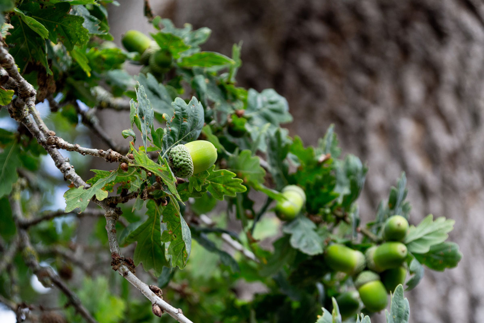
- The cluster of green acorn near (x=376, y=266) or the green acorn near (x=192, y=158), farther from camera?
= cluster of green acorn
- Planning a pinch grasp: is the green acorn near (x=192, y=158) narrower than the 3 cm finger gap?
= Yes.
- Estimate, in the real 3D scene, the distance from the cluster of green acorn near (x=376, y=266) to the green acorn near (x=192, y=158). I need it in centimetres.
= 14.5
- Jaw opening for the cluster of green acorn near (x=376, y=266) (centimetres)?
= 4.8
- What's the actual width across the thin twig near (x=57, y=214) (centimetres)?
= 0.5
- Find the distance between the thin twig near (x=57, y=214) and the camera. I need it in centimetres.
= 37.8
